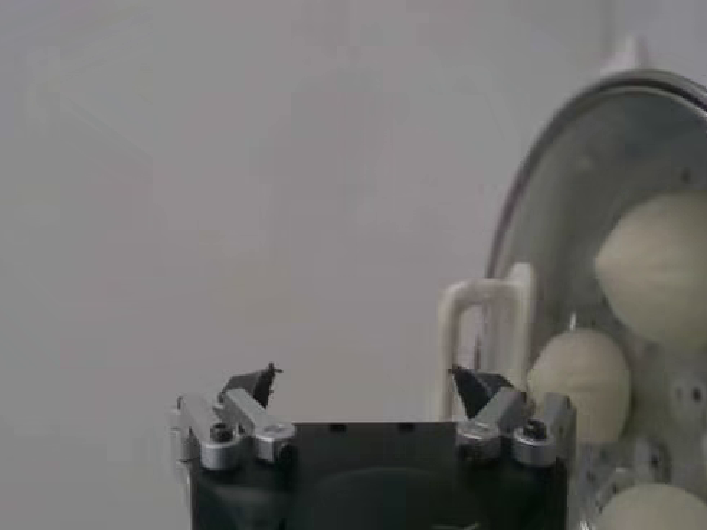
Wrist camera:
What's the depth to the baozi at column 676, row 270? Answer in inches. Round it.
About 9 in.
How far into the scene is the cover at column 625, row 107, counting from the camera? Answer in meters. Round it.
It's roughly 0.24 m from the lens.
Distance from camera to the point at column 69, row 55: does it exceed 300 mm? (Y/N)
Y.
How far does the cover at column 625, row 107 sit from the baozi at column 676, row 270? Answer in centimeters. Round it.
Roughly 9 cm in a straight line.
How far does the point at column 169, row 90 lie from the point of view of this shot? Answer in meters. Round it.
The camera is 0.57 m from the point at column 169, row 90.
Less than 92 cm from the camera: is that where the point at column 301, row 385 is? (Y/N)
Y.
